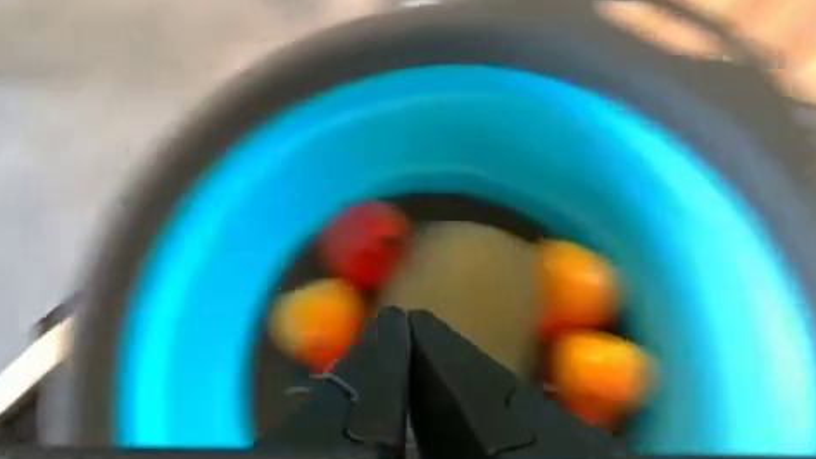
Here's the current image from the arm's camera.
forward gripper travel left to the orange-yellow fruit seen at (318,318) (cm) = 6.8
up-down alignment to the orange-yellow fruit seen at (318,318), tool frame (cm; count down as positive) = +3.0
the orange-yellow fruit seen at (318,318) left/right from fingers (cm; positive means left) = +2.2
